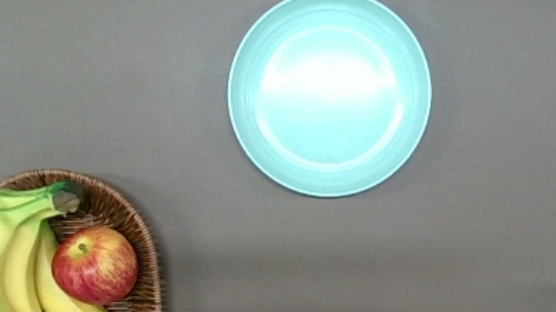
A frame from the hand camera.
1. If this photo were flipped top to bottom, which half would the red-yellow apple appear in, left or right?
left
2. If a list named the red-yellow apple as the compact one and the pale mint-green plate at pixel <330, 73> as the bulky one, would the list contain an error?
no
3. After spinning the image a full circle, would the red-yellow apple lie right or left of centre?
left
4. Suppose a gap were cut just big enough for the pale mint-green plate at pixel <330, 73> to drop through. Could the red-yellow apple be dropped through it?
yes
